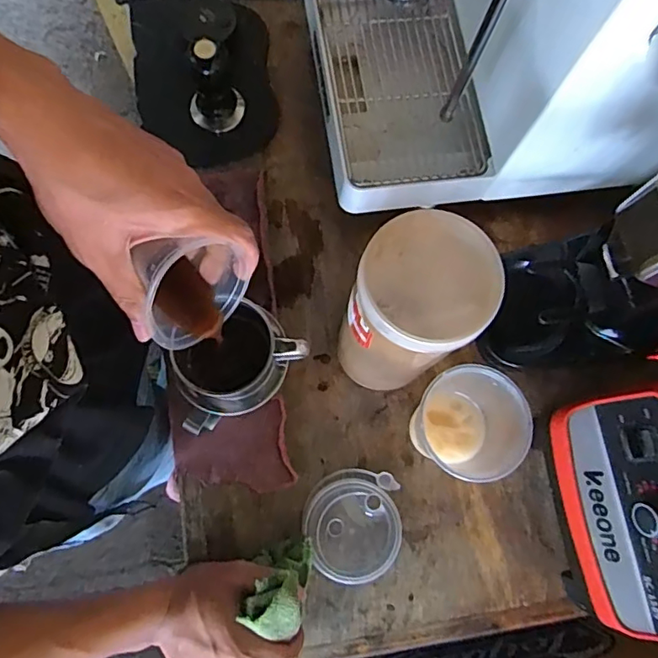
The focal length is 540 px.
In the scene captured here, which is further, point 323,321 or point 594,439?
point 323,321

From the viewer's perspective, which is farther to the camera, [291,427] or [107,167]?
[291,427]

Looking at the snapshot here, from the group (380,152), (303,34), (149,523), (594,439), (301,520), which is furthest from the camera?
(149,523)

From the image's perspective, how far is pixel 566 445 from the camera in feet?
1.474

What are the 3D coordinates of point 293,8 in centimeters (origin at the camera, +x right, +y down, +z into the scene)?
(-4.1, -36.4, 61.7)

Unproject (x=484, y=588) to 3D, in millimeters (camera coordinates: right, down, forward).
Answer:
(141, 236, 492)

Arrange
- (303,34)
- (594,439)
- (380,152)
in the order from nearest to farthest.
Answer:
(594,439)
(380,152)
(303,34)

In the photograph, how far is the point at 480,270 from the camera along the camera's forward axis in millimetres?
375

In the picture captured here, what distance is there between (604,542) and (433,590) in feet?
0.500

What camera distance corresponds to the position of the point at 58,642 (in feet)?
1.158

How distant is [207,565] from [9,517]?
20.3 centimetres

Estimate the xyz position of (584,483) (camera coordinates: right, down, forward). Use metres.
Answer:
(0.206, 0.125, 0.438)

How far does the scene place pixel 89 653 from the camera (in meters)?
0.372

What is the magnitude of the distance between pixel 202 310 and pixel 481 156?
316 millimetres

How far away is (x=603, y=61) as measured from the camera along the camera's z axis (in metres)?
0.369

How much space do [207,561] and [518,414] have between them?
289 mm

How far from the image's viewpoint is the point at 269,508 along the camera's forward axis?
0.489 metres

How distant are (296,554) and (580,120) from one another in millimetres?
430

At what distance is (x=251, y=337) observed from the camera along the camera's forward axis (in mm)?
449

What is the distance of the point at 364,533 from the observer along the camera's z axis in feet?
1.587

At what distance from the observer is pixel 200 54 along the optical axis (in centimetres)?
49.1

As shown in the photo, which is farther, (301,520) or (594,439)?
(301,520)

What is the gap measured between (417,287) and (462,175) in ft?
0.557
